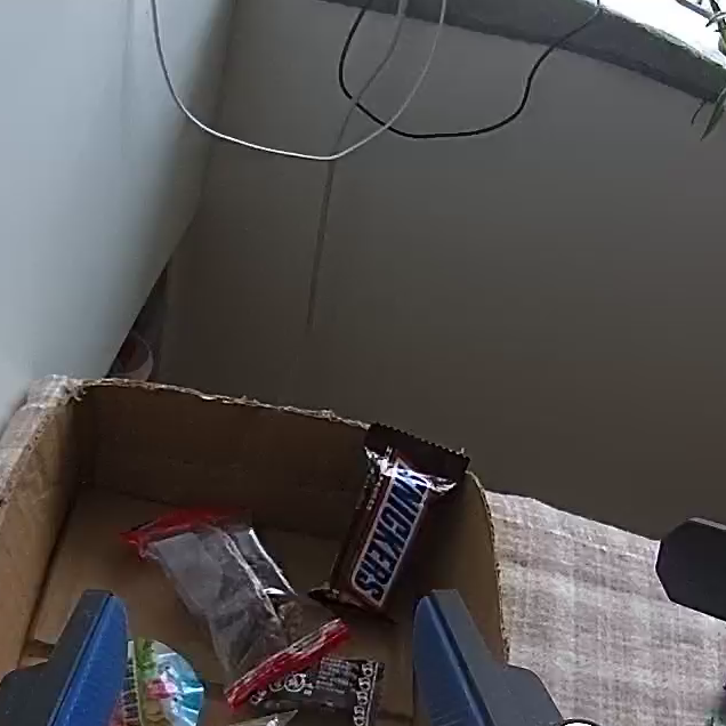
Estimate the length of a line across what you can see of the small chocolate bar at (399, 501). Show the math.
Physical span ~ 7.0 cm
Endpoints: (364, 609), (421, 439)
Apparent span = sqrt((421 - 364)**2 + (609 - 439)**2) = 179 px
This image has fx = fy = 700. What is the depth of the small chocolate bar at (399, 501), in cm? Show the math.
Distance = focal length * physical span / apparent span = 700 * 7.0 / 179 = 27.4 cm
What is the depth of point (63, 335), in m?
0.388
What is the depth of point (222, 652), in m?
0.240
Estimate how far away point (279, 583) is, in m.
0.252
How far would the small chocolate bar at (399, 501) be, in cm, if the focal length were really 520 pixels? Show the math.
Distance = focal length * physical span / apparent span = 520 * 7.0 / 179 = 20.3 cm
